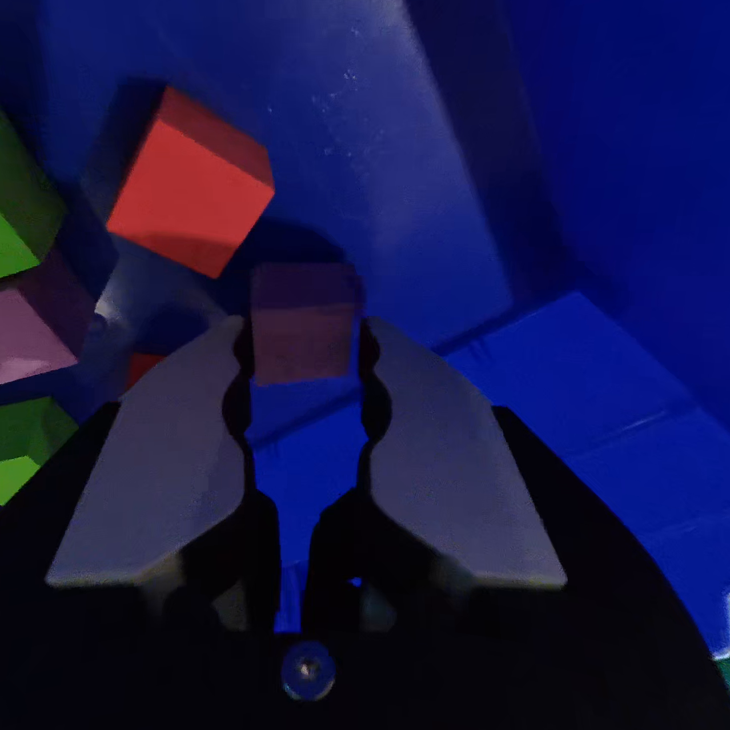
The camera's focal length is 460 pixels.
- what is distance between the red cube at (188, 181) and point (41, 313)
A: 4.8 cm
B: 2.4 cm
C: 9.8 cm
- A
- Estimate how far from the lens the purple cube at (304, 340) is.
A: 17.2 cm
B: 12.0 cm
C: 35.2 cm
D: 24.6 cm
- B
- Which is closest to the camera between point (252, 235) and the red cube at (188, 181)?
A: the red cube at (188, 181)
B: point (252, 235)
- A
- Say the depth of point (703, 457).
A: 13.1 cm
B: 7.0 cm
- A
- Depth to point (374, 357), please.
A: 32.3 cm
B: 11.7 cm
C: 23.0 cm
D: 16.4 cm
- B
- I need the actual distance from the purple cube at (304, 340) to point (15, 460), not the on-screen one.
A: 5.1 cm
B: 18.8 cm
C: 2.7 cm
D: 9.8 cm
- D
